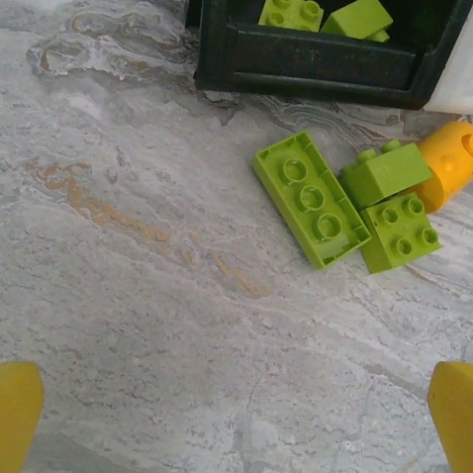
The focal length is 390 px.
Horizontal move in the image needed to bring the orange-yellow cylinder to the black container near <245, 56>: left.
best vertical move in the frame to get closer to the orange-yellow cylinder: up
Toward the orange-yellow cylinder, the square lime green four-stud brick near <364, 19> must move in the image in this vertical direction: down.
